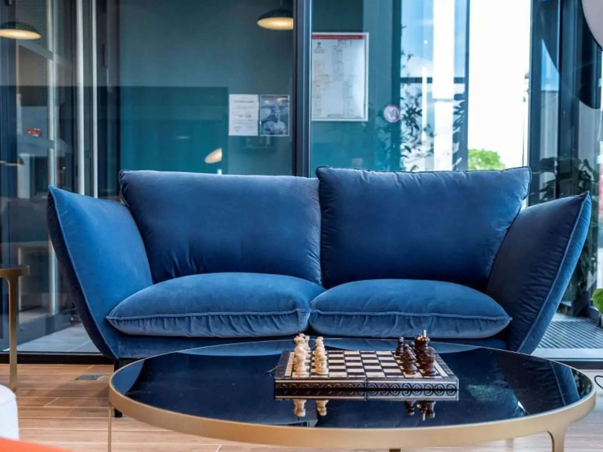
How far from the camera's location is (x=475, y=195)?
2864 mm

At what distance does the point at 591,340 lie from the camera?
3394 millimetres

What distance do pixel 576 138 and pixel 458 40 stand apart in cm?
73

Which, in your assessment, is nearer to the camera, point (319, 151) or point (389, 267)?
point (389, 267)

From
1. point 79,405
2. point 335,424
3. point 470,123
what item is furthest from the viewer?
point 470,123

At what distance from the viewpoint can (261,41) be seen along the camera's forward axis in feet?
11.7

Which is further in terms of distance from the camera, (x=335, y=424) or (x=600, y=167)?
(x=600, y=167)

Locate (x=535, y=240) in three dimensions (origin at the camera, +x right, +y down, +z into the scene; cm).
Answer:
(77, 5, 239)

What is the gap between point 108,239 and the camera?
8.33 ft

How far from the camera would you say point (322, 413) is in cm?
122

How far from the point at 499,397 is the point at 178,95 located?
261cm

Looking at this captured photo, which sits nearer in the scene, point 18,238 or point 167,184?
point 167,184

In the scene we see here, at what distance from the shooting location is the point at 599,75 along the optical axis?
3501mm

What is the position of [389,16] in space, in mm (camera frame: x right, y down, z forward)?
(417, -985, 3505)

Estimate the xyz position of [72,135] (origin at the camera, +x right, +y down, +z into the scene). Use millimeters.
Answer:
(-1095, -430, 3629)

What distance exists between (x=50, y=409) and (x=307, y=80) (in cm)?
183

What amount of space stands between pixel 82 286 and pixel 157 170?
4.05ft

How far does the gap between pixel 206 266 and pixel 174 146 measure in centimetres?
88

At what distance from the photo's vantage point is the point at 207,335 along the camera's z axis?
8.04 feet

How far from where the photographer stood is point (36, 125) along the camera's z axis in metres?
3.63

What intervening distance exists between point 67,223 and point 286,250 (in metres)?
0.85

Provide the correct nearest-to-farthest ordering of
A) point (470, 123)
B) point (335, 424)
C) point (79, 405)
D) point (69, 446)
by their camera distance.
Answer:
point (335, 424)
point (69, 446)
point (79, 405)
point (470, 123)

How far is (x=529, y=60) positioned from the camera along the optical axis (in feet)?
11.4
